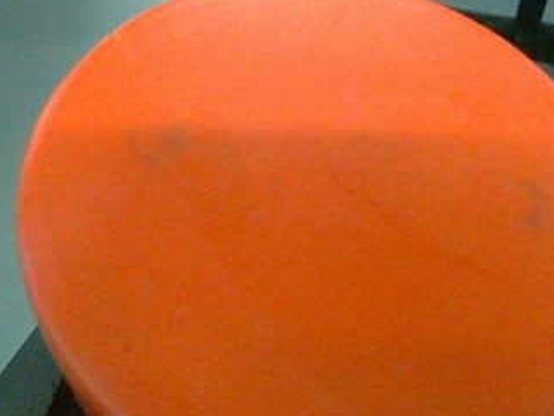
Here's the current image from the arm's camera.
the capacitor at column 329, row 234 camera range (m): 0.063
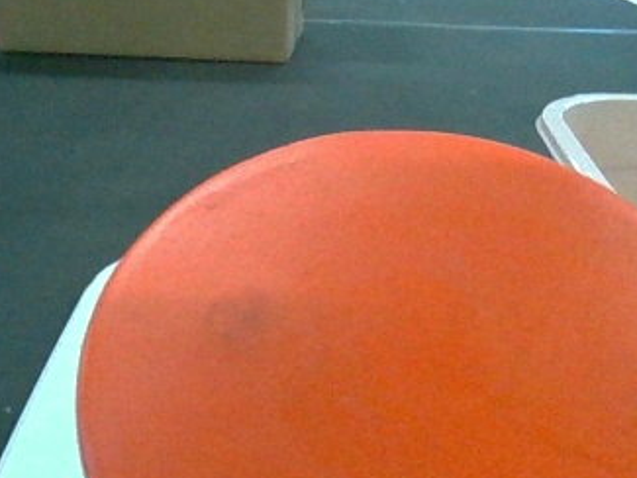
the capacitor at column 432, row 447 camera range (m): 0.062
